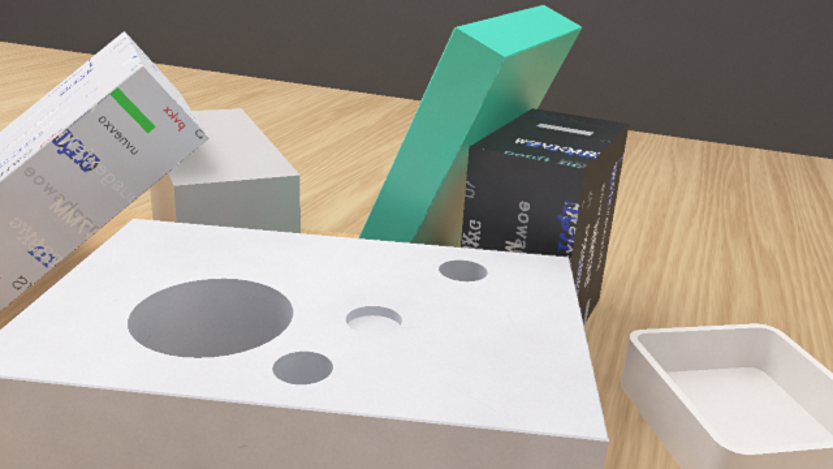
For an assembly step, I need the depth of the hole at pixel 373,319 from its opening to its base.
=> 4 mm.
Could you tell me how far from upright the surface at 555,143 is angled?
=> 90°.
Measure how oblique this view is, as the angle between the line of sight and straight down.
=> 67°.
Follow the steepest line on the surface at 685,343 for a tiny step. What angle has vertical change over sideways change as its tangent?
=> 90°.
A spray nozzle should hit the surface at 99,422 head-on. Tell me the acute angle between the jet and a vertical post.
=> 90°.
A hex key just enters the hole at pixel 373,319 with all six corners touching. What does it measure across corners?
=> 18 mm.
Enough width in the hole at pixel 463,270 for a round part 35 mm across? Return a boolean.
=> False
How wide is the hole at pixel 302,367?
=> 17 mm.
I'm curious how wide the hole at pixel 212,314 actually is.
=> 51 mm.
